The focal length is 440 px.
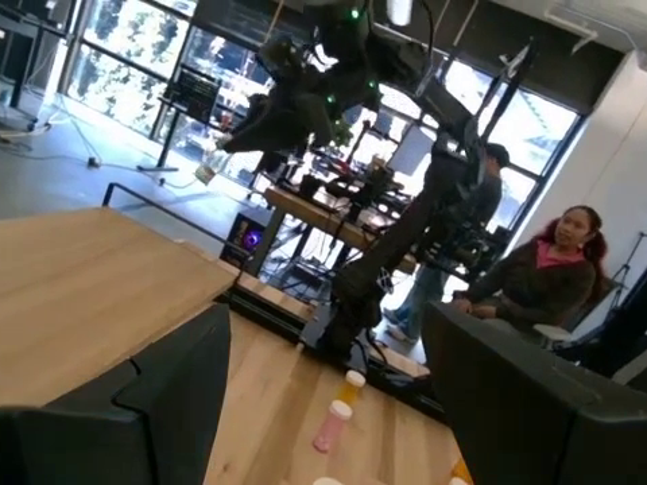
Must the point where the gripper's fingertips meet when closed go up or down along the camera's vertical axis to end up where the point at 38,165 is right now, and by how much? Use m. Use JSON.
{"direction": "up", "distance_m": 0.627}

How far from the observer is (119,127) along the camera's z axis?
13.729 ft

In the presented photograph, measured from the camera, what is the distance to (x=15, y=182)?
9.040 feet

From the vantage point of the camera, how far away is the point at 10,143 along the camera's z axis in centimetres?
335.3

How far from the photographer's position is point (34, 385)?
0.241m

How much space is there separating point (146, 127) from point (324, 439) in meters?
4.266

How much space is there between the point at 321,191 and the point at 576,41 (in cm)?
310.9

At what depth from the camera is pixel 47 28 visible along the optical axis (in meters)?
3.770

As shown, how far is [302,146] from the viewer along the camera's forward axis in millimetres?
494

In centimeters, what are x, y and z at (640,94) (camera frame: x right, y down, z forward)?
(271.6, -127.0, 397.8)

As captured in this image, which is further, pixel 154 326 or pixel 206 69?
pixel 206 69

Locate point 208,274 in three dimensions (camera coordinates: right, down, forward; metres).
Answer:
(-0.135, 0.037, 0.501)

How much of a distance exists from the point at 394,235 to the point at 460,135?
18.8cm

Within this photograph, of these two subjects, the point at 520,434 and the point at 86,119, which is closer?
the point at 520,434

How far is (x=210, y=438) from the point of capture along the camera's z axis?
0.280 ft

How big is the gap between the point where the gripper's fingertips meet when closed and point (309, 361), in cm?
65.2

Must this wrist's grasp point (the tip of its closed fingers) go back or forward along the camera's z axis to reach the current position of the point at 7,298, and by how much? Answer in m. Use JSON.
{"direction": "forward", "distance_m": 0.187}

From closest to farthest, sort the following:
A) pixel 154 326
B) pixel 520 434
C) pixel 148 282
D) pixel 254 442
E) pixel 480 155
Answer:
pixel 520 434, pixel 154 326, pixel 148 282, pixel 254 442, pixel 480 155

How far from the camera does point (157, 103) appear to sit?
4.127 metres

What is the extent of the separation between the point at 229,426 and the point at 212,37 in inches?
165.29

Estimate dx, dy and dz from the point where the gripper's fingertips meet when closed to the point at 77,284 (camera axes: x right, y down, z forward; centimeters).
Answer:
(-21.1, 1.6, 24.5)

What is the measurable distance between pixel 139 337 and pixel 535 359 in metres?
0.317

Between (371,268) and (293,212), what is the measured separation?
4.492ft

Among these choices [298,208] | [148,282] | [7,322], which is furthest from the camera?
[298,208]

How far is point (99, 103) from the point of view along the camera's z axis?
4.145 meters

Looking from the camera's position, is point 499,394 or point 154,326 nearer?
point 499,394

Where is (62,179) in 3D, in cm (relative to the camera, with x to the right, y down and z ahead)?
(-199.0, -48.0, 315.8)
